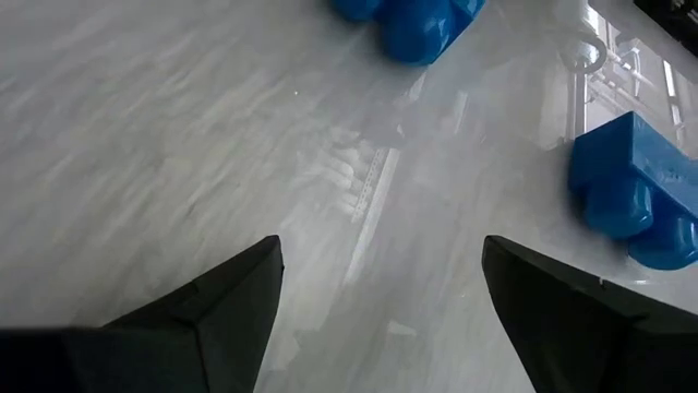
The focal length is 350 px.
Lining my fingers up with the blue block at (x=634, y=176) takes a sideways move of 13 cm right.
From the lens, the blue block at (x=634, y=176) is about 17 cm away.
